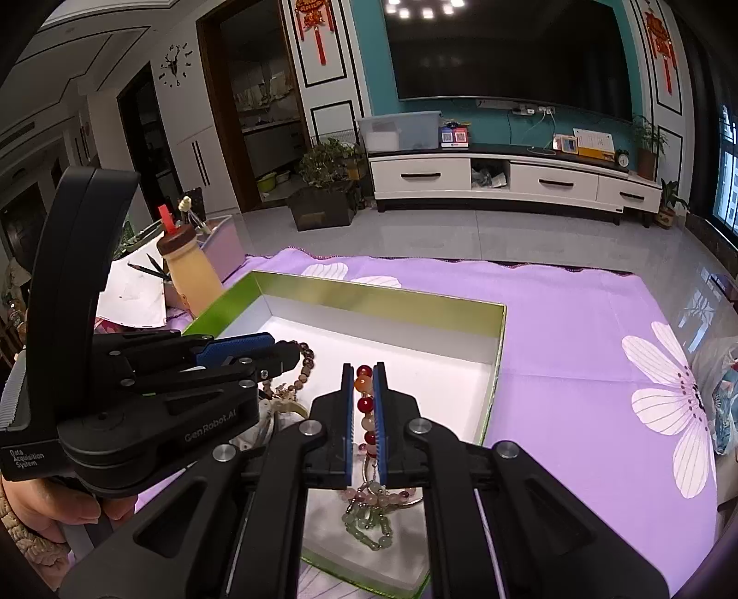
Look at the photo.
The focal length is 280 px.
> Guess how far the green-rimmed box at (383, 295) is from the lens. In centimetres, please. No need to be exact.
approximately 25cm
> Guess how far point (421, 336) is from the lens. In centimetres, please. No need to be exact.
approximately 26cm
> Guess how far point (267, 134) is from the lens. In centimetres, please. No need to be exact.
approximately 276cm
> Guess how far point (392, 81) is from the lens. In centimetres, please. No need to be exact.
approximately 146cm
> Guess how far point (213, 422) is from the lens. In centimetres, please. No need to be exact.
approximately 9cm
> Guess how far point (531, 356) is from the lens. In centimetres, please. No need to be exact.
approximately 24cm
